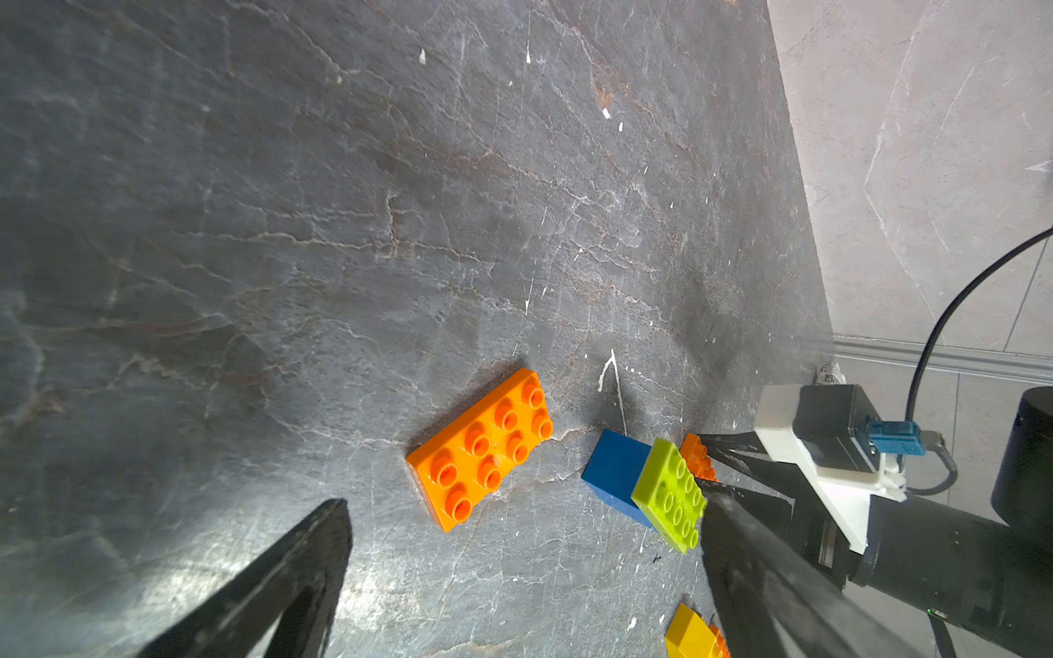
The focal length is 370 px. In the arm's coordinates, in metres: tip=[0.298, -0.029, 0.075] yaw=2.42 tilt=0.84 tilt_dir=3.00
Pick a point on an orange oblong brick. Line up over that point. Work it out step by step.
Orange oblong brick: at (462, 464)
Spot straight below the gripper: (424, 456)
Gap right in the image ≈ 0.014 m
Gap up in the image ≈ -0.007 m
Image right, in the arm's axes = (cos(yaw), sin(yaw)) = (cos(2.42), sin(2.42)) = (-0.751, 0.661)
Image up, in the arm's axes = (-sin(yaw), cos(yaw)) = (-0.661, -0.751)
Move = gap right * image right + gap up * image up = 0.014 * (-0.751, 0.661) + (-0.007) * (-0.661, -0.751) = (-0.006, 0.015) m
Target = tip + move = (0.298, -0.029) + (-0.006, 0.015) = (0.292, -0.014) m
Length of the move = sqrt((-0.006)^2 + 0.015^2) = 0.016 m
Lined up before the move (within 0.02 m)? 0.016 < 0.02, so yes
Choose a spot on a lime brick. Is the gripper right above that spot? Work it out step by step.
Lime brick: at (667, 494)
Spot straight below the gripper: (424, 456)
Gap right in the image ≈ 0.105 m
Gap up in the image ≈ -0.036 m
Image right, in the arm's axes = (cos(yaw), sin(yaw)) = (cos(2.42), sin(2.42)) = (-0.751, 0.661)
Image up, in the arm's axes = (-sin(yaw), cos(yaw)) = (-0.661, -0.751)
Move = gap right * image right + gap up * image up = 0.105 * (-0.751, 0.661) + (-0.036) * (-0.661, -0.751) = (-0.055, 0.096) m
Target = tip + move = (0.298, -0.029) + (-0.055, 0.096) = (0.243, 0.067) m
Length of the move = sqrt((-0.055)^2 + 0.096^2) = 0.111 m
Lined up (within 0.02 m)? 0.111 >= 0.02, so no
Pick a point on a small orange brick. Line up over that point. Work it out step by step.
Small orange brick: at (700, 451)
Spot straight below the gripper: (424, 456)
Gap right in the image ≈ 0.238 m
Gap up in the image ≈ -0.063 m
Image right, in the arm's axes = (cos(yaw), sin(yaw)) = (cos(2.42), sin(2.42)) = (-0.751, 0.661)
Image up, in the arm's axes = (-sin(yaw), cos(yaw)) = (-0.661, -0.751)
Move = gap right * image right + gap up * image up = 0.238 * (-0.751, 0.661) + (-0.063) * (-0.661, -0.751) = (-0.137, 0.205) m
Target = tip + move = (0.298, -0.029) + (-0.137, 0.205) = (0.161, 0.176) m
Length of the move = sqrt((-0.137)^2 + 0.205^2) = 0.247 m
Lined up before the move (within 0.02 m)? 0.247 >= 0.02, so no
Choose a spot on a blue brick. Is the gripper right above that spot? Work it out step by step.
Blue brick: at (620, 455)
Spot straight below the gripper: (424, 456)
Gap right in the image ≈ 0.115 m
Gap up in the image ≈ -0.031 m
Image right, in the arm's axes = (cos(yaw), sin(yaw)) = (cos(2.42), sin(2.42)) = (-0.751, 0.661)
Image up, in the arm's axes = (-sin(yaw), cos(yaw)) = (-0.661, -0.751)
Move = gap right * image right + gap up * image up = 0.115 * (-0.751, 0.661) + (-0.031) * (-0.661, -0.751) = (-0.066, 0.099) m
Target = tip + move = (0.298, -0.029) + (-0.066, 0.099) = (0.232, 0.070) m
Length of the move = sqrt((-0.066)^2 + 0.099^2) = 0.119 m
Lined up (within 0.02 m)? 0.119 >= 0.02, so no
